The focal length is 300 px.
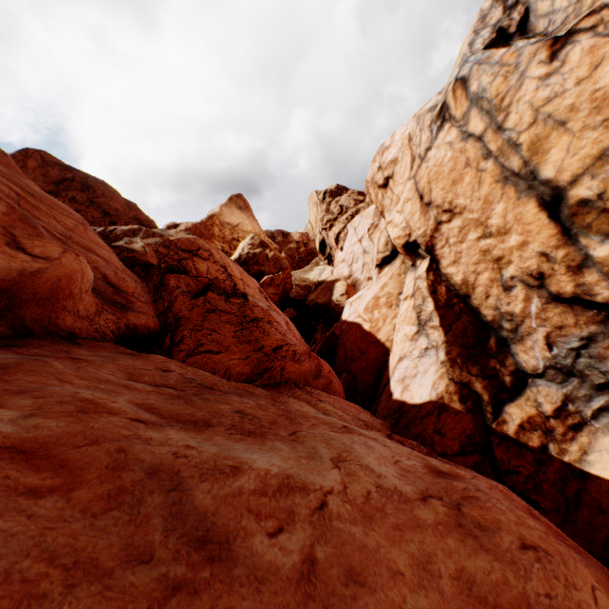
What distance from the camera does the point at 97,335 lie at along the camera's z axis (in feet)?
33.6

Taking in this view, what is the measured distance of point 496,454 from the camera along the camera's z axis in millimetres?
11727

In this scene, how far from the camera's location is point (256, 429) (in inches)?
243

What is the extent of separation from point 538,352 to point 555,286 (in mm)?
3097

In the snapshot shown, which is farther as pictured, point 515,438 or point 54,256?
point 515,438

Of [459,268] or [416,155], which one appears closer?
[459,268]

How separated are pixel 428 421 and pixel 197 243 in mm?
17864

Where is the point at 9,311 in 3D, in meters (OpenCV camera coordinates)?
(-7.83, 0.19, 8.09)

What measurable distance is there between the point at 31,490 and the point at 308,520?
3111mm

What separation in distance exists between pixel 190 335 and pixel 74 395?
9599 millimetres

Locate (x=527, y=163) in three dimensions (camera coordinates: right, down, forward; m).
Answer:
(8.27, -5.24, 11.28)

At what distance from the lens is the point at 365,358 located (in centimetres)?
1936

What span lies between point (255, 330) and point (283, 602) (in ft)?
45.2

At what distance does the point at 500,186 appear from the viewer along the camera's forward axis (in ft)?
40.5

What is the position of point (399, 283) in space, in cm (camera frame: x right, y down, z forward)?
(646, -146, 2078)

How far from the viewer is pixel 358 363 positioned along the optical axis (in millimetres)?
19719

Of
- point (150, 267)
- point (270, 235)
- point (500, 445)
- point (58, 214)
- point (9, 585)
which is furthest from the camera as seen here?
point (270, 235)

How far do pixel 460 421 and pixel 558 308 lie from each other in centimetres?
589

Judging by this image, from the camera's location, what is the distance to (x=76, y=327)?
957cm

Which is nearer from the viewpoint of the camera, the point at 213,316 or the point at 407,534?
the point at 407,534

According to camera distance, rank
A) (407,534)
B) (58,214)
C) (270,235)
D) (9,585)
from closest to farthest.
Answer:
(9,585) < (407,534) < (58,214) < (270,235)

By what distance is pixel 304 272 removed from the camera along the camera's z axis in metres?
49.4

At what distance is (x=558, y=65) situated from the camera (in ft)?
32.9
